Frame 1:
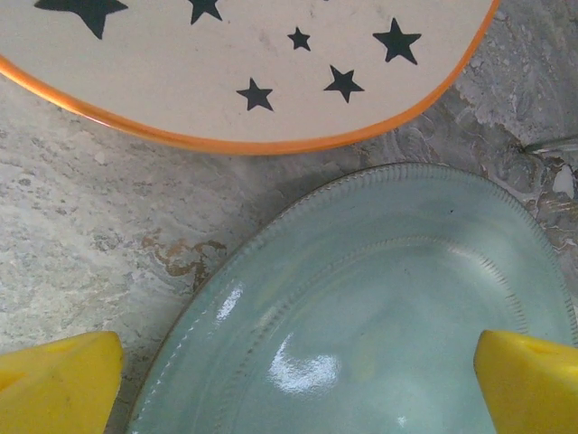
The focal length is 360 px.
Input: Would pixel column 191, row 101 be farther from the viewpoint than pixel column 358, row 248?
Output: no
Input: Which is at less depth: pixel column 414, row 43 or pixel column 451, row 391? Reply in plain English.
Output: Of pixel column 414, row 43 and pixel column 451, row 391, the camera is closer to pixel column 414, row 43.
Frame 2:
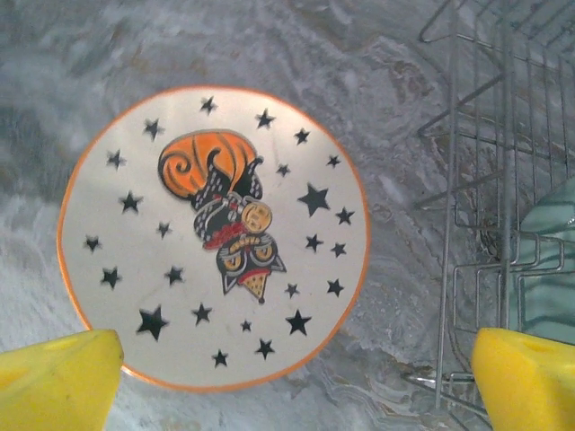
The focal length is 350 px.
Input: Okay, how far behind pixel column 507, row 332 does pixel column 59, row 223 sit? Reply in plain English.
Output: With pixel column 507, row 332 set to zero depth, pixel column 59, row 223 sits at 13.3 centimetres.
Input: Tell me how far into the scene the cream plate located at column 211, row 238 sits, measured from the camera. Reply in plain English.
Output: From the viewpoint of this photo, the cream plate located at column 211, row 238 is 26.1 centimetres away.
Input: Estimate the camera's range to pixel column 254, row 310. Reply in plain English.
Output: In this image, the depth of pixel column 254, row 310 is roughly 26.1 centimetres.
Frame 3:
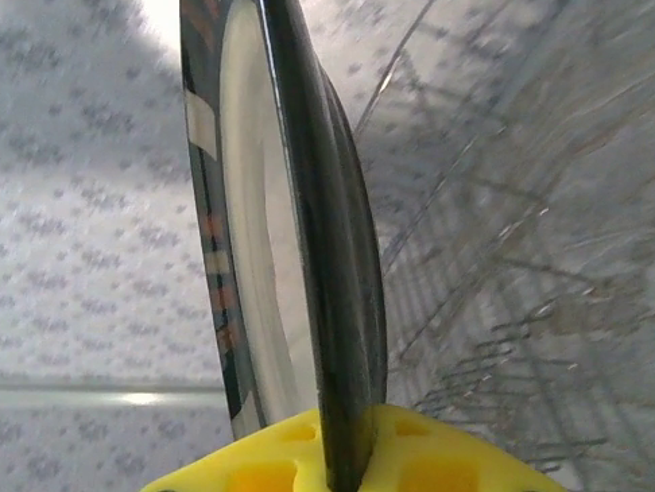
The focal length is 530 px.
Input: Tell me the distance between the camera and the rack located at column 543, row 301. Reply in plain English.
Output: Relative to the camera, the rack located at column 543, row 301 sits at a depth of 43.0 centimetres.
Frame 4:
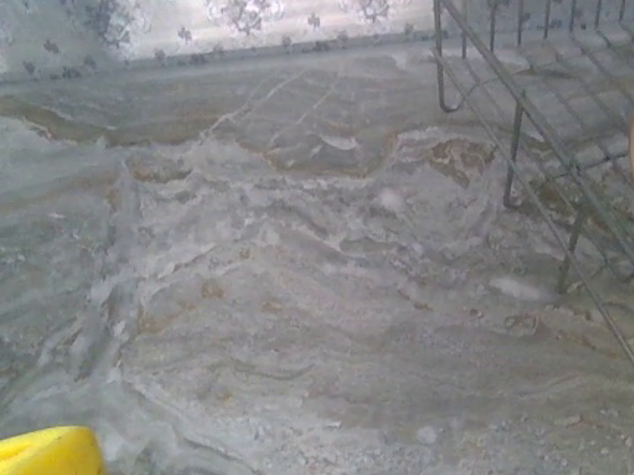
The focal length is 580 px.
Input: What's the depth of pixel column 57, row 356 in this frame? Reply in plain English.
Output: Pixel column 57, row 356 appears at a camera distance of 37.3 centimetres.
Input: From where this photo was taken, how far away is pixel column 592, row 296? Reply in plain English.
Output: Looking through the camera, pixel column 592, row 296 is about 35.2 centimetres away.
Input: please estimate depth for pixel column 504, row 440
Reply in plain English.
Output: The z-distance from the camera to pixel column 504, row 440 is 31.4 centimetres.
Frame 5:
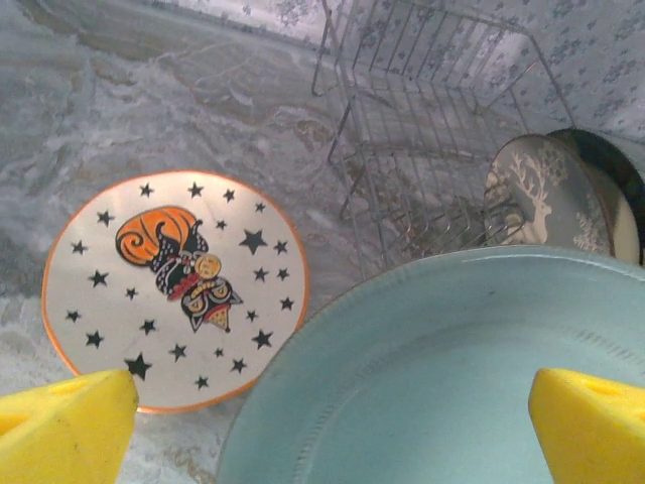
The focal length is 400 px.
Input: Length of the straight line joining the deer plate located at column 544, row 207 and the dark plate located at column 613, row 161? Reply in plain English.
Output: The direct distance between the deer plate located at column 544, row 207 and the dark plate located at column 613, row 161 works out to 7.0 centimetres.
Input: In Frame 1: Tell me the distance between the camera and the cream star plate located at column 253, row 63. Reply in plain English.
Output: The camera is separated from the cream star plate located at column 253, row 63 by 11.2 centimetres.
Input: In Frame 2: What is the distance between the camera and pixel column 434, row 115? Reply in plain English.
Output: From the lens, pixel column 434, row 115 is about 36.4 centimetres away.
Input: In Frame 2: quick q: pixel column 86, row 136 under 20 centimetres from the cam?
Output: no
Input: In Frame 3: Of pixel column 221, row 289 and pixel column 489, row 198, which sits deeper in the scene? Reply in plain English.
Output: Looking at pixel column 221, row 289 and pixel column 489, row 198, the one further back is pixel column 489, row 198.
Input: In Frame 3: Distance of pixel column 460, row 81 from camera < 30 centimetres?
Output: no
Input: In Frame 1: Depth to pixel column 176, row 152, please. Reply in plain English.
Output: Pixel column 176, row 152 sits 11.8 centimetres from the camera.
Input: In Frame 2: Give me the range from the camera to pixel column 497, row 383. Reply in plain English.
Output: The estimated depth of pixel column 497, row 383 from the camera is 8.2 centimetres.
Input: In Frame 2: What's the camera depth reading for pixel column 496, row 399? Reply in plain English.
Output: The image puts pixel column 496, row 399 at a depth of 8.3 centimetres.
